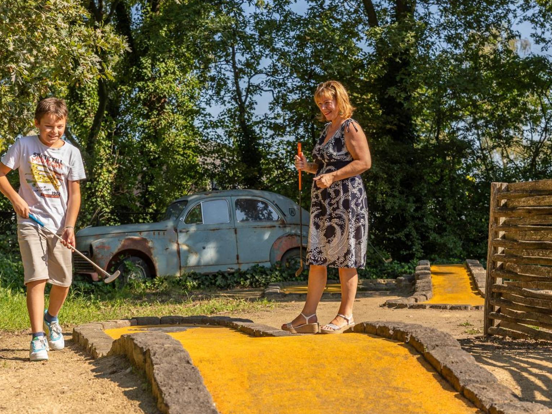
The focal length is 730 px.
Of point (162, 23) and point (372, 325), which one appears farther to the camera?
point (162, 23)

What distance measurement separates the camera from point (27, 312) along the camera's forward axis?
9.38 m

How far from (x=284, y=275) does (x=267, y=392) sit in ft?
31.9

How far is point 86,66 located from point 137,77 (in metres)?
8.28

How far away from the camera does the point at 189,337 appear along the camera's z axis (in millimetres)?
6121

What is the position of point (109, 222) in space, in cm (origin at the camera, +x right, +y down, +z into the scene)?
(-411, 38, 1810)

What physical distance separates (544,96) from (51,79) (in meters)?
11.8

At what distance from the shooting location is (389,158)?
16.6 meters

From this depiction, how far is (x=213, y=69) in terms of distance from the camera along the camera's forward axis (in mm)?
18015

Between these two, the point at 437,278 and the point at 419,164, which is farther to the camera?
the point at 419,164

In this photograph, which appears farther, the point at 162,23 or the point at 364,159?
the point at 162,23

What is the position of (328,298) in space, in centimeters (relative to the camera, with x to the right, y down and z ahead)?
(87, 152, 1208)

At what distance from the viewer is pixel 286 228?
14.5m

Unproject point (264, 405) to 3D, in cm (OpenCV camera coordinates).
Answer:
(-7, 118, 433)

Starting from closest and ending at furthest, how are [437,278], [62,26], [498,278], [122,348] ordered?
1. [122,348]
2. [498,278]
3. [62,26]
4. [437,278]

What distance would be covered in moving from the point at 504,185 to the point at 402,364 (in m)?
3.33

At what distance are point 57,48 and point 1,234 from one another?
8286 mm

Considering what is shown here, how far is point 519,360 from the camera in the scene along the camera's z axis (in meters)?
5.55

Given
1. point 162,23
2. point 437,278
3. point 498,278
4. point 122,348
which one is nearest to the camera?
point 122,348

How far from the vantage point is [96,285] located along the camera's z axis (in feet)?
43.6

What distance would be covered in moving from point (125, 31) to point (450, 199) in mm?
9424

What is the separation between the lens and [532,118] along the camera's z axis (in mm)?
17549

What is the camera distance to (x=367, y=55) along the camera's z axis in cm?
1614
